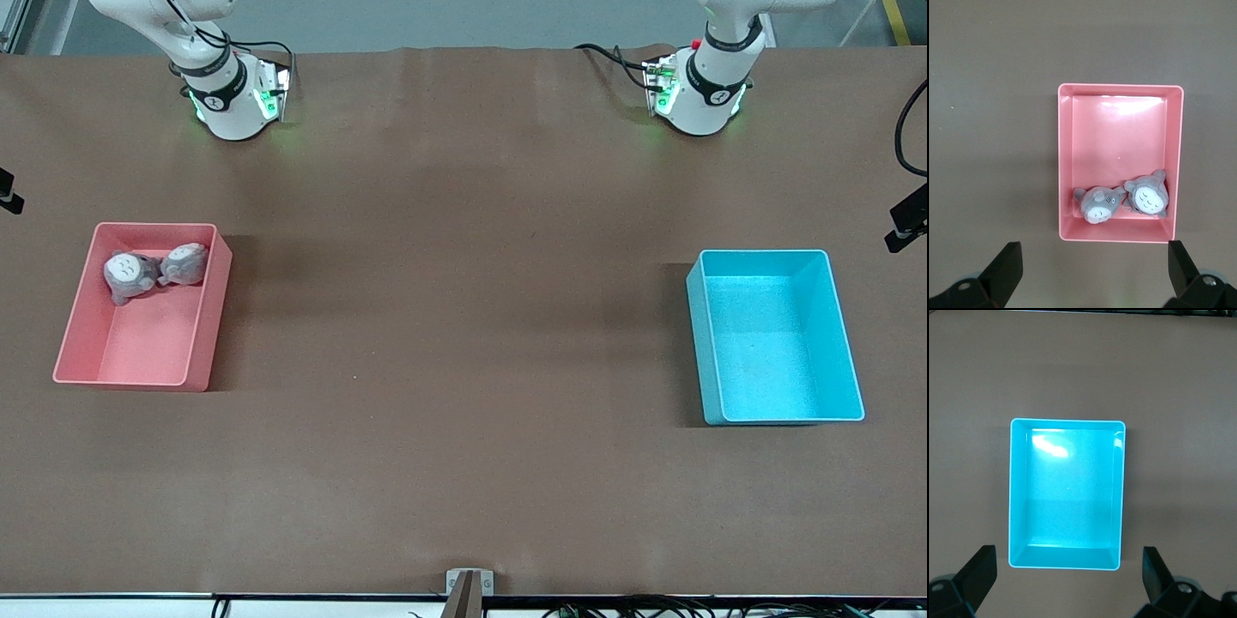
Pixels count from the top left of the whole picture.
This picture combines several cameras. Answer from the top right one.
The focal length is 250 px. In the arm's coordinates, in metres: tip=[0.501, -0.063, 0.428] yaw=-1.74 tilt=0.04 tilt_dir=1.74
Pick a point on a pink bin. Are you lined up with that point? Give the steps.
Pink bin: pixel (1119, 169)
Going straight down, the gripper lands at: (1112, 156)
Gap right in the picture ≈ 0.017 m
Gap up in the picture ≈ -0.033 m
Picture right, in the arm's axes = (cos(yaw), sin(yaw)) = (cos(-1.74), sin(-1.74)) = (-0.168, -0.986)
Picture up, in the arm's axes = (-sin(yaw), cos(yaw)) = (0.986, -0.168)
Move = gap right · picture right + gap up · picture up = 0.017 · (-0.168, -0.986) + (-0.033) · (0.986, -0.168) = (-0.035, -0.011) m
New position = tip + move = (0.501, -0.063) + (-0.035, -0.011) = (0.466, -0.074) m
Length of the move = √((-0.035)² + (-0.011)²) = 0.037 m
Lined up (within 0.02 m)? 0.037 ≥ 0.02, so no
